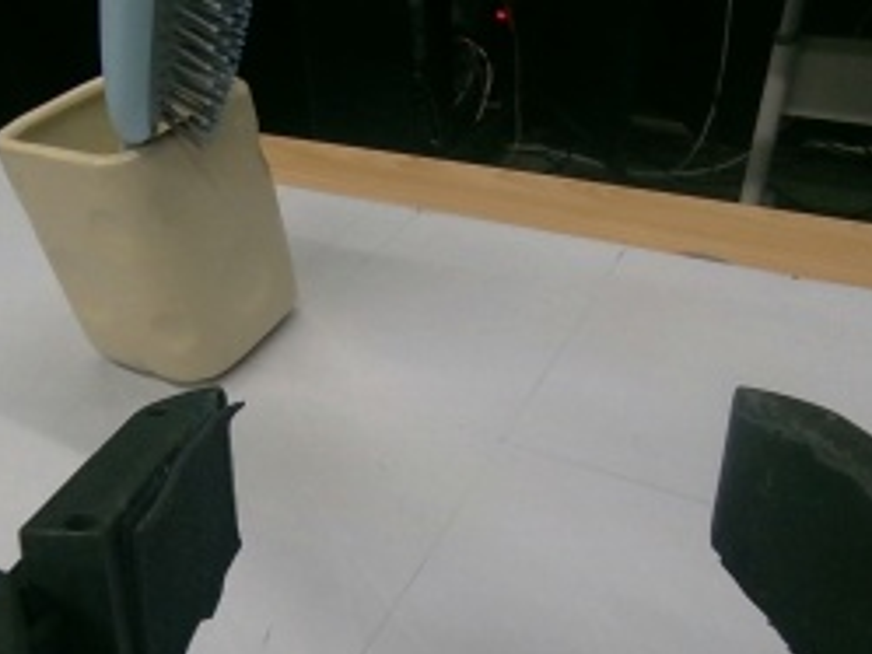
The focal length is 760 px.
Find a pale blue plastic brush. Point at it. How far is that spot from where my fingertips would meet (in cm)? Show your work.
Where the fingertips would meet: pixel (475, 463), depth: about 11.2 cm
Pale blue plastic brush: pixel (173, 40), depth: about 23.7 cm
Forward = object depth - fingertip depth = 23.7 - 11.2 = 12.5 cm
Right of the fingertips: about -8.5 cm
Down from the fingertips: about -12.6 cm
Straight-line distance = sqrt(forward^2 + right^2 + down^2) = sqrt(12.5^2 + (-8.5)^2 + (-12.6)^2) = 19.7 cm
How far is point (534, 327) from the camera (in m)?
0.342
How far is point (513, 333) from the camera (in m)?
0.339
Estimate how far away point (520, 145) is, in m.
1.930
